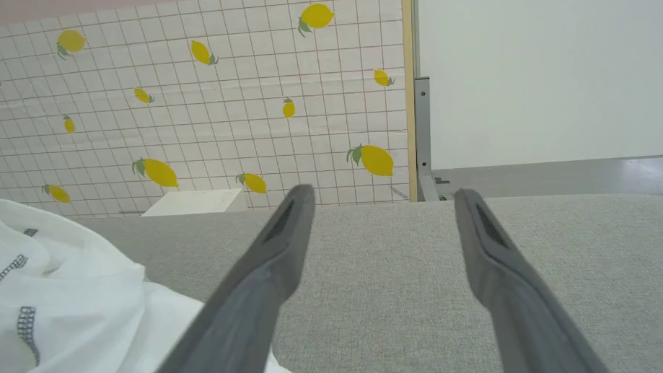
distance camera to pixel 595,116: 92.1 centimeters
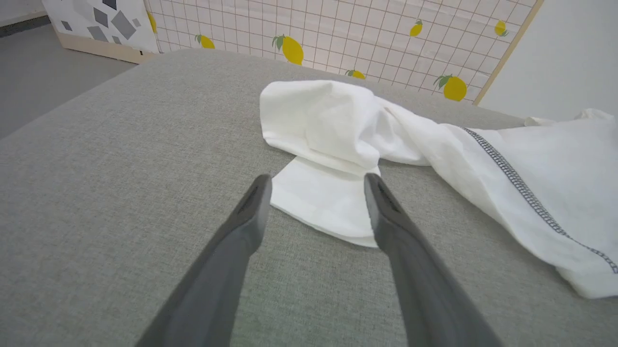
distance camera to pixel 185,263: 13.7 centimeters
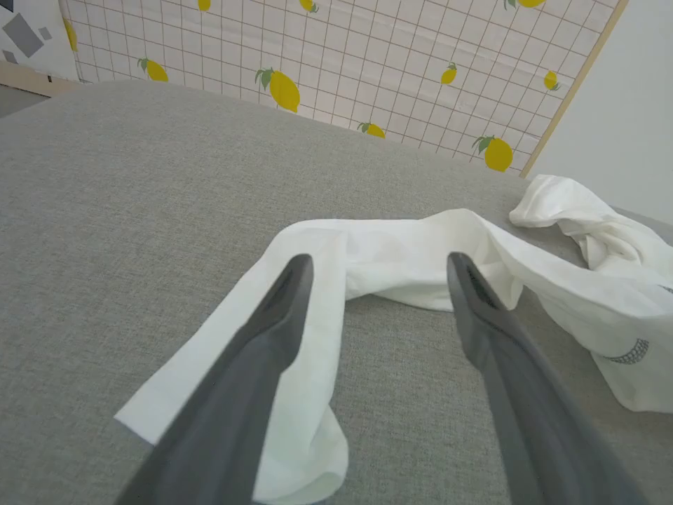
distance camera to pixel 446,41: 73.6 centimeters
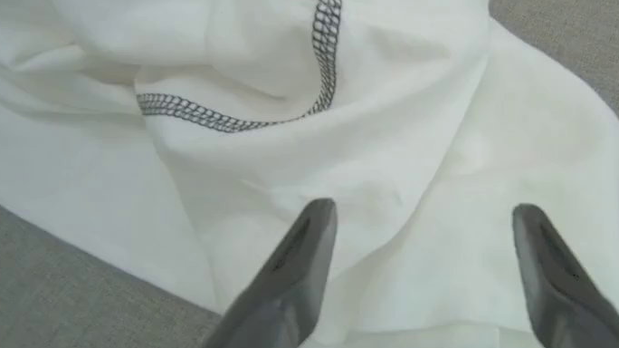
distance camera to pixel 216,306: 16.7 centimeters
